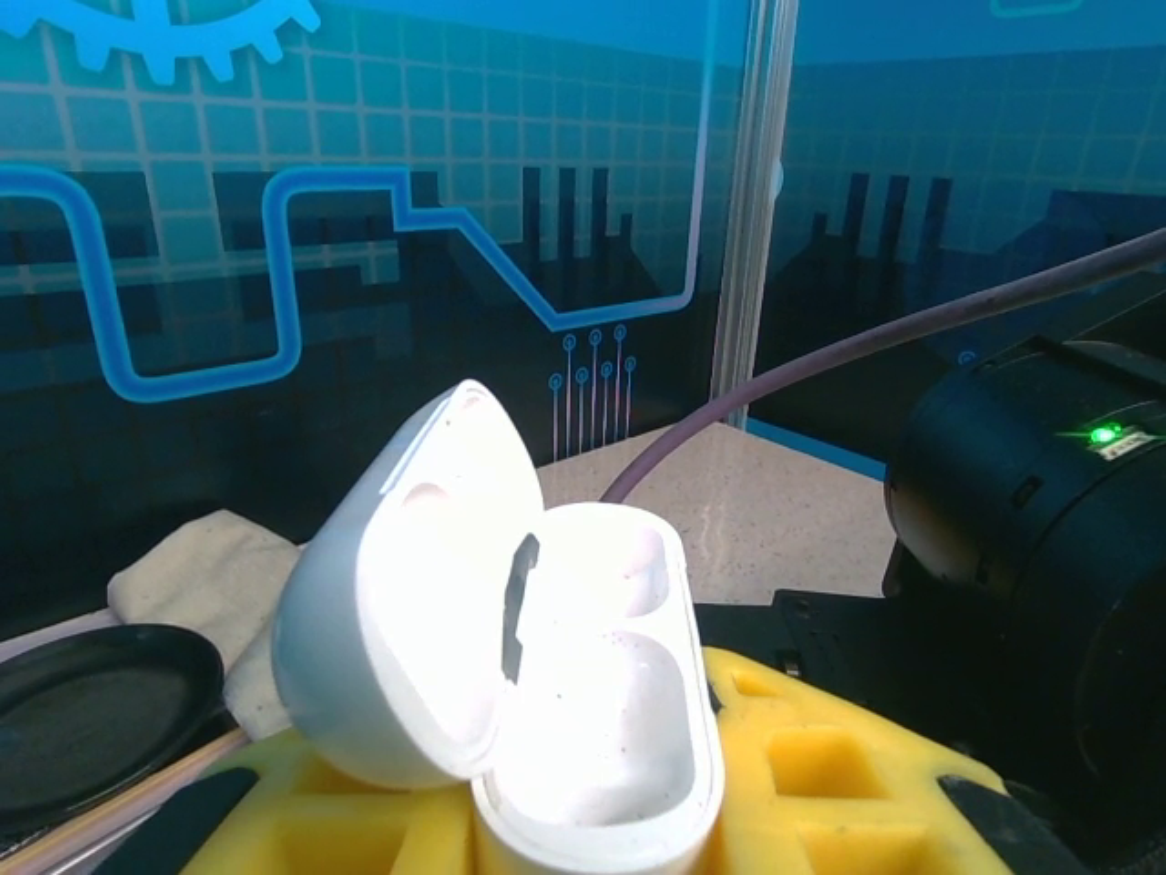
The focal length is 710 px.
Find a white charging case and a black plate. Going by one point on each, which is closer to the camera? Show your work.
White charging case: at (487, 638), depth ~ 6.6 cm
Black plate: at (102, 702), depth ~ 39.5 cm
Depths: 6.6 < 39.5
Closer to the camera: white charging case
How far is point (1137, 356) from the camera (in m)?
0.122
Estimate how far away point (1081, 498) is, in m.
0.103
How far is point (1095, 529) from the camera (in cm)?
9.9
